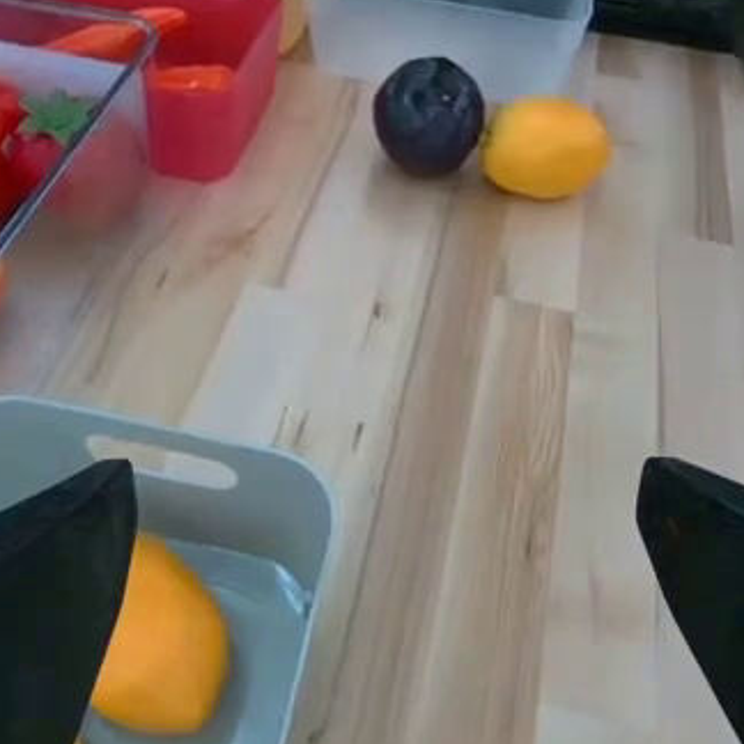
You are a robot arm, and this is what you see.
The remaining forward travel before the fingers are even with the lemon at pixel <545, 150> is 34cm.
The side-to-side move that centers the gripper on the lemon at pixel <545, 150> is 12cm to the right.
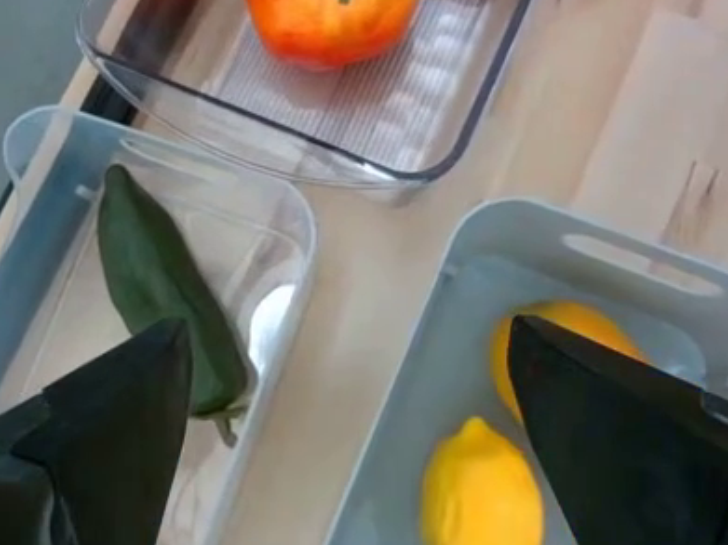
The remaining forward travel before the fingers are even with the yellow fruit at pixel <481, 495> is 9cm.
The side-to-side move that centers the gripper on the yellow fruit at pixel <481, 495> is 6cm to the right.
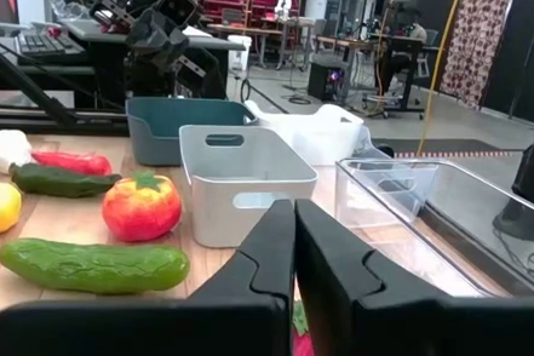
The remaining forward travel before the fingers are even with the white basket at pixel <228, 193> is 26cm.
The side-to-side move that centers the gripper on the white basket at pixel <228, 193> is 4cm to the left.
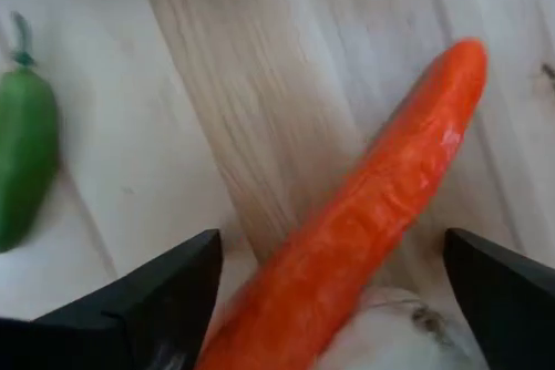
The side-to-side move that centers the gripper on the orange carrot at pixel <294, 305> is 1cm to the left.
